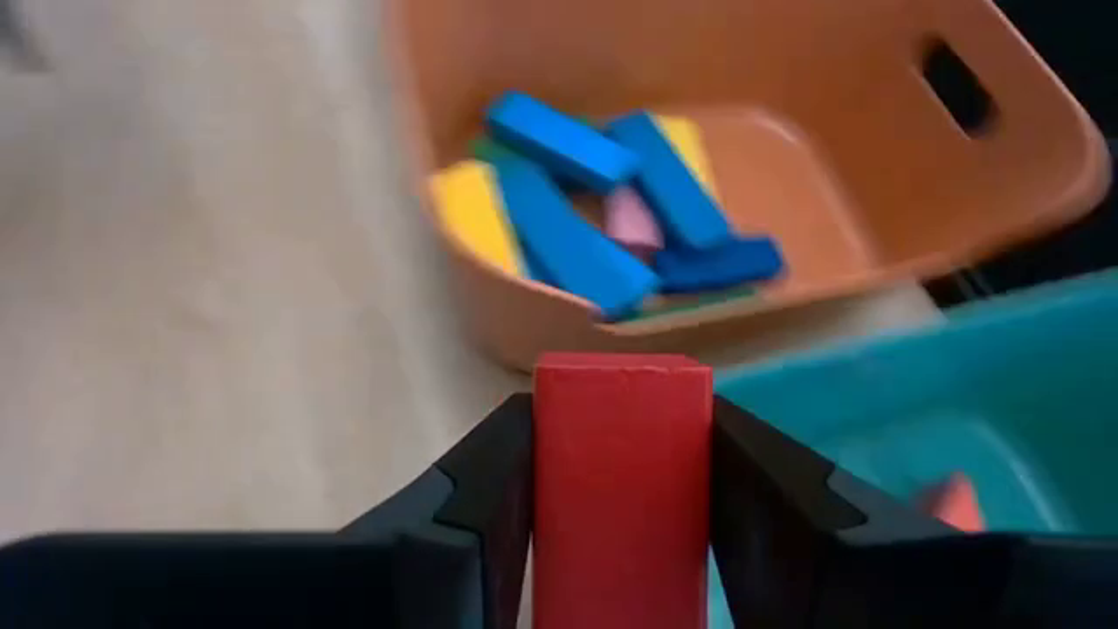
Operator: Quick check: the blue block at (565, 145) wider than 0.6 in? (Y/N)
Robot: Y
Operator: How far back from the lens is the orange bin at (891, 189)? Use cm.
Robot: 32 cm
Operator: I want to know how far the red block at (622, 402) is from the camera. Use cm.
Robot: 9 cm
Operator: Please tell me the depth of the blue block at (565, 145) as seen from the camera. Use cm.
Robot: 29 cm
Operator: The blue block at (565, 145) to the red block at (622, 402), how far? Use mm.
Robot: 222 mm
